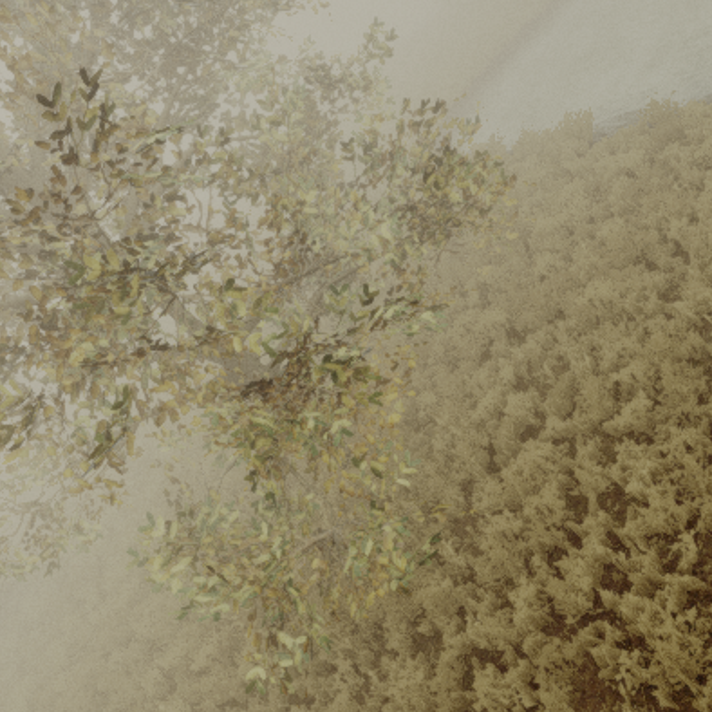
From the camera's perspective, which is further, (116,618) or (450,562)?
(116,618)

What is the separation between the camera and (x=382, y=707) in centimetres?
737

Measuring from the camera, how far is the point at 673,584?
5.82 metres

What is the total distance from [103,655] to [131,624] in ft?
2.83

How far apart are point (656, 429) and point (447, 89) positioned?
21178 millimetres

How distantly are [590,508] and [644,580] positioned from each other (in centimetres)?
106

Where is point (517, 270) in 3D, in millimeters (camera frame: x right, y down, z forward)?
(3252, -1740, 11393)

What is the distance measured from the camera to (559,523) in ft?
23.0

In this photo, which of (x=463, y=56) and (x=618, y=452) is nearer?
(x=618, y=452)

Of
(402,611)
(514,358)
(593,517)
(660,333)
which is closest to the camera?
(593,517)

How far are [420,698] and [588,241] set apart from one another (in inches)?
309

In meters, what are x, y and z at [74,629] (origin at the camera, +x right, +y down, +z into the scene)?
(-6.48, 6.31, 13.88)

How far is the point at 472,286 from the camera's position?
39.2 feet

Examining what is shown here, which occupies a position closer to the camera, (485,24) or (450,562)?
(450,562)

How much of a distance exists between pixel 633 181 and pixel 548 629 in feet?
25.3

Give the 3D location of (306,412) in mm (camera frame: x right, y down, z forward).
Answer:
(-467, 535, 5629)

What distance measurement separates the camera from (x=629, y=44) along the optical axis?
1608 cm

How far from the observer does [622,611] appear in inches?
234

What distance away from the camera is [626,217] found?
1022 cm

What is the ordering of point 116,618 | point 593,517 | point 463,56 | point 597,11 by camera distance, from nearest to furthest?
point 593,517 < point 116,618 < point 597,11 < point 463,56

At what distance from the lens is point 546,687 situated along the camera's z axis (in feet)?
19.6

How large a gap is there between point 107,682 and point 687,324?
37.8 ft
